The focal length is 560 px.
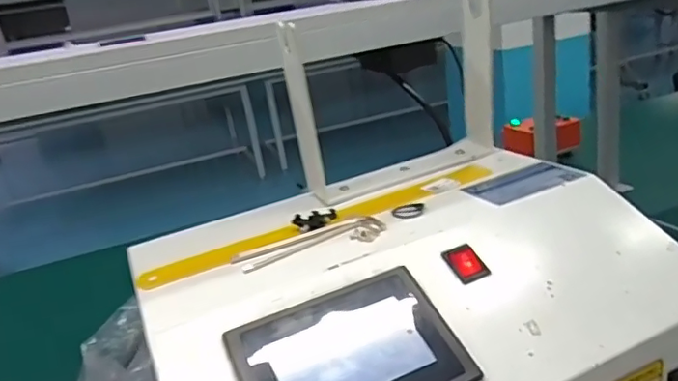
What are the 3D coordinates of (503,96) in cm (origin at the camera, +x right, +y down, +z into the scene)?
(39.0, -22.3, 132.6)

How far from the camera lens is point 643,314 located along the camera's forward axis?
1.272 ft

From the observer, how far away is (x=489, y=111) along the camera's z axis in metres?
0.565

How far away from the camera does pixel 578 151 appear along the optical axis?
52.15 inches

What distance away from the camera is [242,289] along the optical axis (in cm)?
40.4

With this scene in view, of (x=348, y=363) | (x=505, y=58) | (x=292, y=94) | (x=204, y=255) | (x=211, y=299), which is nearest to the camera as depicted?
(x=348, y=363)

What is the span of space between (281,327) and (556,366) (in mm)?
179

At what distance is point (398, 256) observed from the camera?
0.420m

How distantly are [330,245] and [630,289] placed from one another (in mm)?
222

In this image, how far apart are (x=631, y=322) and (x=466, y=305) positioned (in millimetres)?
111

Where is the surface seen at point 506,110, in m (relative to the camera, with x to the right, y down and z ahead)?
(0.400, -0.190, 1.338)

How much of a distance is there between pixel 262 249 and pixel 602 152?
0.899 meters

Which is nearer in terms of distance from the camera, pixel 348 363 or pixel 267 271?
pixel 348 363

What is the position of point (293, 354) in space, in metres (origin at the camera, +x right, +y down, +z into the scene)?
(-0.029, 0.104, 0.356)

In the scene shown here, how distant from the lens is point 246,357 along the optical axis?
0.354 metres

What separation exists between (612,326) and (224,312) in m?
0.265

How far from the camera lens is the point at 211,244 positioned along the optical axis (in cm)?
49.9

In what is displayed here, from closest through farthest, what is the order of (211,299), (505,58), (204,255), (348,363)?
(348,363)
(211,299)
(204,255)
(505,58)

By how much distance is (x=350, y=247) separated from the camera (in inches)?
17.20

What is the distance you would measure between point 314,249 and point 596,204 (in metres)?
0.237

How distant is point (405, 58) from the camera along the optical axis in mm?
718

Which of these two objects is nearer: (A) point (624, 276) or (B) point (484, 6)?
(A) point (624, 276)
